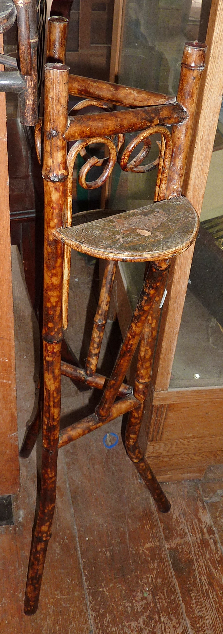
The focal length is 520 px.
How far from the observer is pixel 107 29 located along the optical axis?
239 centimetres

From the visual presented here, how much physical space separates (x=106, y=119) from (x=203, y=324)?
0.66 metres

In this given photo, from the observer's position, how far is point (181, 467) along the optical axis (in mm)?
1349

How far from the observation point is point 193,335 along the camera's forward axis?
3.85ft

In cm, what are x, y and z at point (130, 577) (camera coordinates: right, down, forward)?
(4, 58, 115)

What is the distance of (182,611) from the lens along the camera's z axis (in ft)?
3.64

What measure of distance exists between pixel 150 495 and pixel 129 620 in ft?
0.98

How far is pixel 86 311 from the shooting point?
1812 mm

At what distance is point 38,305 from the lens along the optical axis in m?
1.32

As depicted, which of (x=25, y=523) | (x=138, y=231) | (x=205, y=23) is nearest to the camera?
(x=138, y=231)

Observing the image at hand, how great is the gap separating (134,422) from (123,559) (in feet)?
1.20

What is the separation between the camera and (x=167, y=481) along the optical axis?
1.36m

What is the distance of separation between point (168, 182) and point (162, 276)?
146mm

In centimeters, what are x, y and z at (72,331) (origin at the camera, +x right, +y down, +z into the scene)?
(-13, 5, 173)

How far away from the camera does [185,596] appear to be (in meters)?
1.13

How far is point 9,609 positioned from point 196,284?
0.79 meters

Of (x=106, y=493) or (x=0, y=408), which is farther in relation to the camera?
(x=106, y=493)

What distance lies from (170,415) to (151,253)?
0.68 meters

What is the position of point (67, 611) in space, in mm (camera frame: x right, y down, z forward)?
(-92, 618, 1087)

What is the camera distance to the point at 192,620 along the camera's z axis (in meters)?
1.10

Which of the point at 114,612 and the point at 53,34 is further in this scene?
the point at 114,612

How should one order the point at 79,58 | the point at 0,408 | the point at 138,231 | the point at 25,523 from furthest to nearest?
the point at 79,58 > the point at 25,523 > the point at 0,408 > the point at 138,231

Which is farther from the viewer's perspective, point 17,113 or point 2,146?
point 17,113
